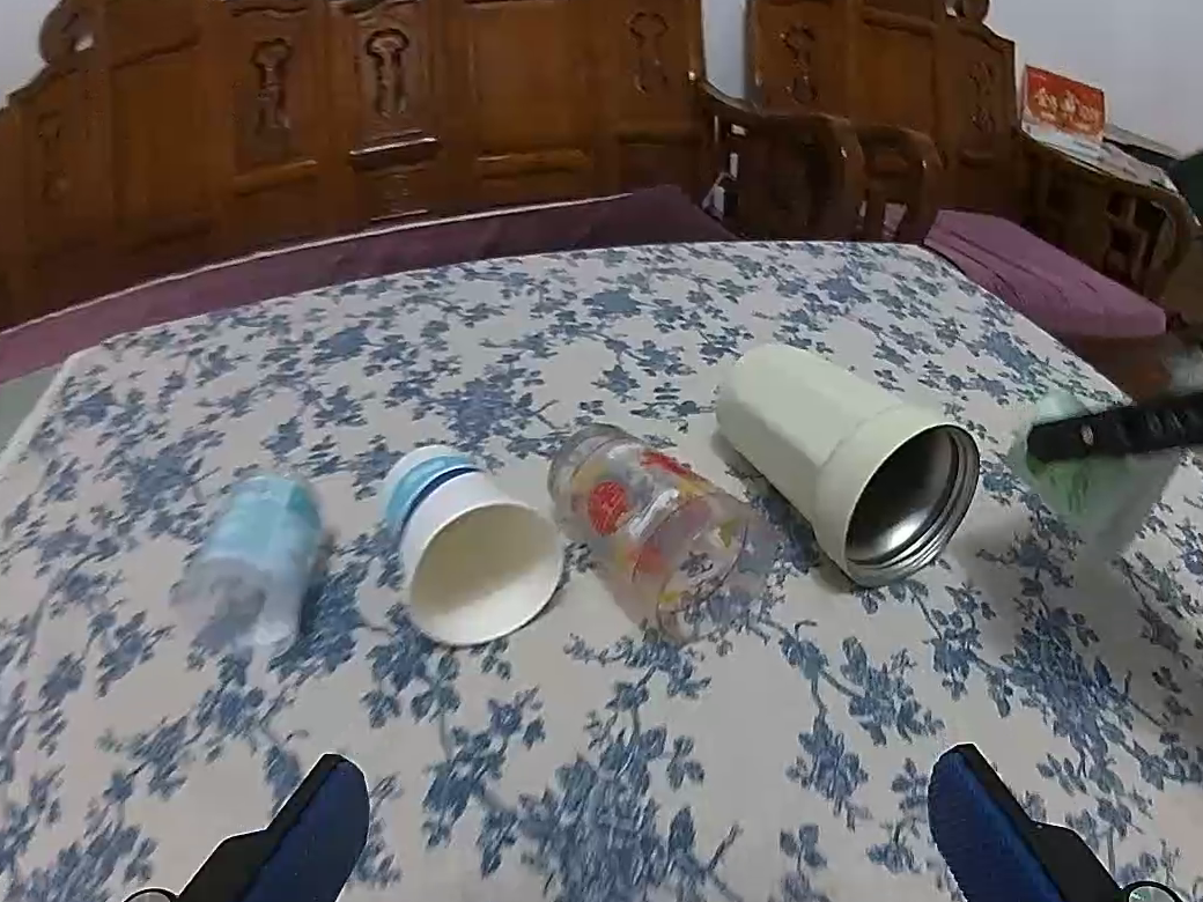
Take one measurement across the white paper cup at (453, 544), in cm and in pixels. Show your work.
True size: about 6.5 cm
Edges: (400, 559), (548, 518)
Size in the image = sqrt((548 - 400)^2 + (559 - 518)^2) = 154 px
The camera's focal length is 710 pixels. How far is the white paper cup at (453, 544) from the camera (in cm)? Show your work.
Depth = focal length * true size / size in the image = 710 * 6.5 / 154 = 30.0 cm
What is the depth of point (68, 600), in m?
0.31
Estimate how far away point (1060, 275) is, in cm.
104.5
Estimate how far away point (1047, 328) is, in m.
0.96
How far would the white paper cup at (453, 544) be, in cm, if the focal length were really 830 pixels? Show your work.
Depth = focal length * true size / size in the image = 830 * 6.5 / 154 = 35.0 cm
